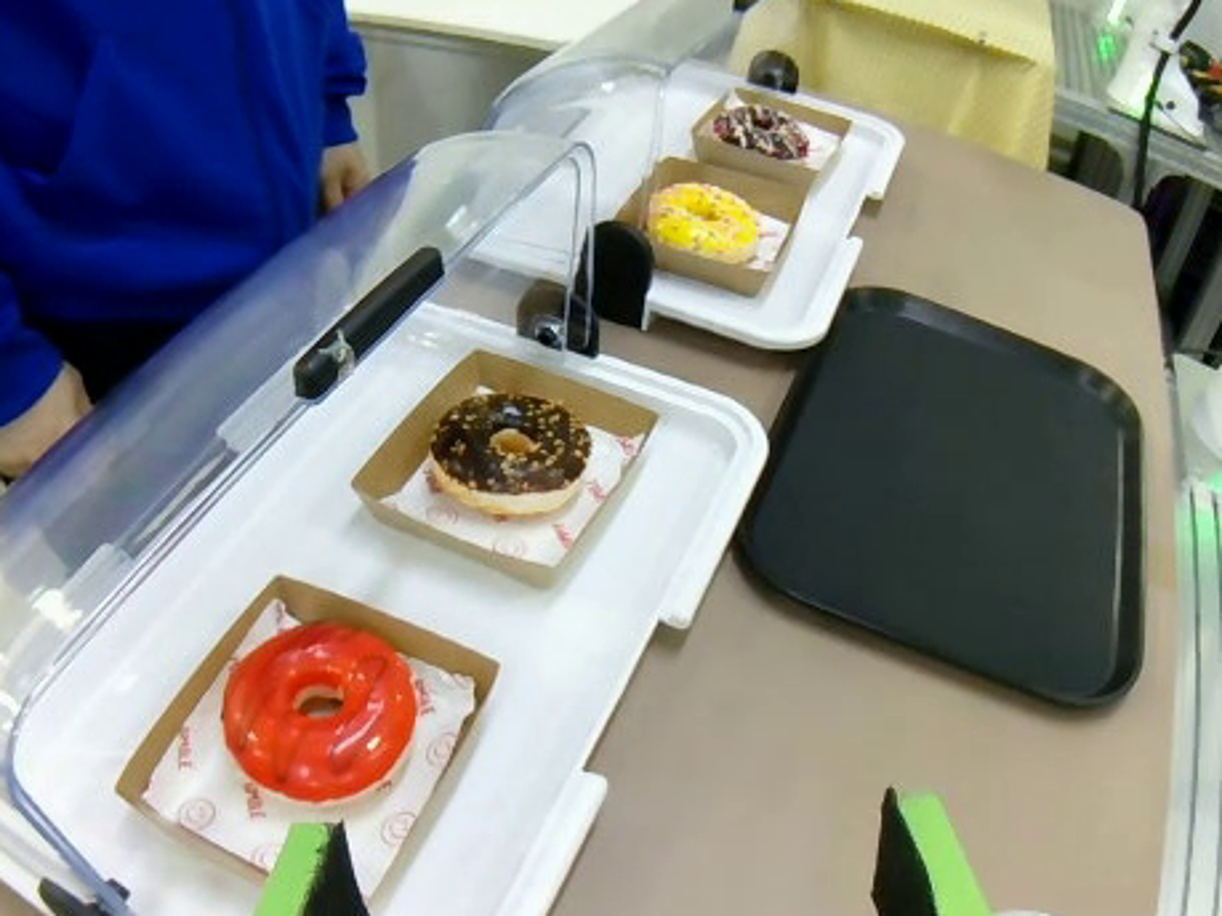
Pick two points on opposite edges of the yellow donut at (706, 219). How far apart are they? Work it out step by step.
True size ≈ 9.0 cm
Edges: (650, 203), (757, 236)
Size in the image = √((757 - 650)² + (236 - 203)²) = 112 px
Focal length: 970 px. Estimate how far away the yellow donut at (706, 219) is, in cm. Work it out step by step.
Distance from the camera = focal length × true size / size in the image = 970 × 9.0 / 112 = 77.9 cm
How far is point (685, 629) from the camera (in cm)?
51.9
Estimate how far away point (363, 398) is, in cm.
62.3
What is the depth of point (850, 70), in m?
1.203
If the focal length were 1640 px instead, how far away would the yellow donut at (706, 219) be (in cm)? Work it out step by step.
Distance from the camera = focal length × true size / size in the image = 1640 × 9.0 / 112 = 131.8 cm
